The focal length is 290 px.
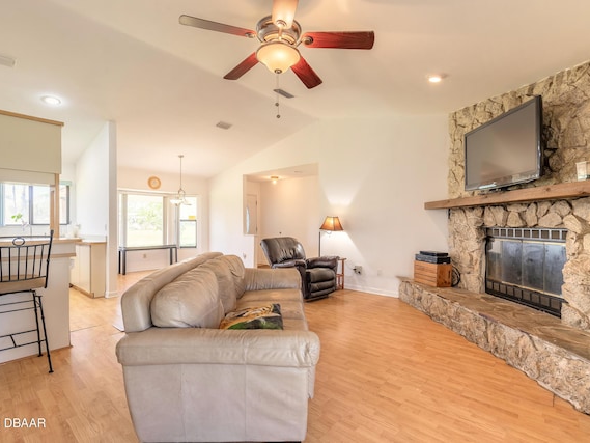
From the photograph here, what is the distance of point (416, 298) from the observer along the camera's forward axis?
4.08 meters

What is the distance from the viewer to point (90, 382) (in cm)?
221

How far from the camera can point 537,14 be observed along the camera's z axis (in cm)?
208

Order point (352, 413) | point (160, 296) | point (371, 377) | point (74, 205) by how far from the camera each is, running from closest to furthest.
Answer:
point (160, 296) < point (352, 413) < point (371, 377) < point (74, 205)

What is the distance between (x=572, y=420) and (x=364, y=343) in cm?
151

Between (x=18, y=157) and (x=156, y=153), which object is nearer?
(x=18, y=157)

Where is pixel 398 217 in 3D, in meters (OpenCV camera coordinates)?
(1.69, -0.07, 4.75)

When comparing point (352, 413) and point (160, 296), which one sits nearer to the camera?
point (160, 296)

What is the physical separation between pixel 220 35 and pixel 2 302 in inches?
121

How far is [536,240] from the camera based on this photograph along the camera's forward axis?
10.3 ft

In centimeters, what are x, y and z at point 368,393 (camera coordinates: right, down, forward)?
(52, 122, 207)

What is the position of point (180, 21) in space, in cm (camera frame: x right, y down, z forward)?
(-74, -129, 188)

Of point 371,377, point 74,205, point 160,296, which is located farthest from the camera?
point 74,205

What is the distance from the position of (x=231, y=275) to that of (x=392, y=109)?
11.2ft

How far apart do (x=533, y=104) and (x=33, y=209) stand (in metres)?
8.06

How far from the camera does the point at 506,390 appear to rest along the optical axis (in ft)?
7.02

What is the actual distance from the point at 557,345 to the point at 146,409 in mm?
2750

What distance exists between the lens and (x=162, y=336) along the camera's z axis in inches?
56.4

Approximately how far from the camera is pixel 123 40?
3.02 metres

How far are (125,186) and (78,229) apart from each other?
201 cm

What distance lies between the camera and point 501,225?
3497 millimetres

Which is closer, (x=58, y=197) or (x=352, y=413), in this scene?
(x=352, y=413)

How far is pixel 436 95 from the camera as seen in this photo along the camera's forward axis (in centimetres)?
366
